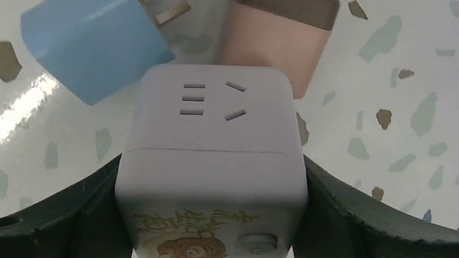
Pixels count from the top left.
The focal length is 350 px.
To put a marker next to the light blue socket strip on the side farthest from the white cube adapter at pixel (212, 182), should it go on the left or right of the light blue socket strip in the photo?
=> left
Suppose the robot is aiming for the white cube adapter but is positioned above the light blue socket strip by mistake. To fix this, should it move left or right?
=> right
